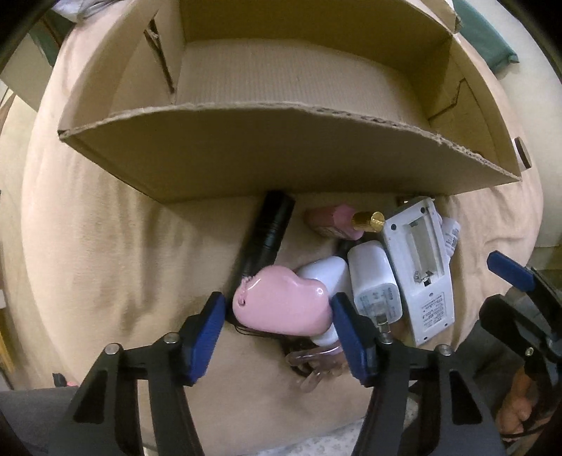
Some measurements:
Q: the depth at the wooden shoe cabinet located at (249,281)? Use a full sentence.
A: I can't spot any wooden shoe cabinet.
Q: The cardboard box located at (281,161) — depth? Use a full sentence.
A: The distance from the camera to the cardboard box located at (281,161) comes out to 3.2 in.
